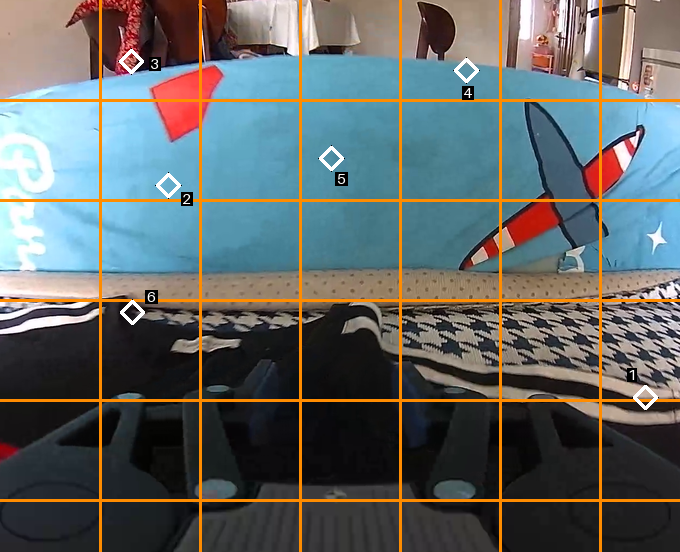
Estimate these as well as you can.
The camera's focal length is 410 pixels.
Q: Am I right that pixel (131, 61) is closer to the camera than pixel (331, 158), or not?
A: No.
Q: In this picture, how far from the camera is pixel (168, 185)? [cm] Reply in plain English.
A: It's 28.6 centimeters away.
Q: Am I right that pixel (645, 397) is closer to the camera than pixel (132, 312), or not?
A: Yes.
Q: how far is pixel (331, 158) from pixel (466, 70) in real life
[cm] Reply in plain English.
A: I'd say 12.6 centimeters.
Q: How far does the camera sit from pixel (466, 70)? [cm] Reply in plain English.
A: It's about 27.0 centimeters away.
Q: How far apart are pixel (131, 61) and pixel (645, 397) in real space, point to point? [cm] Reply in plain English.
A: Estimated: 156.5 centimeters.
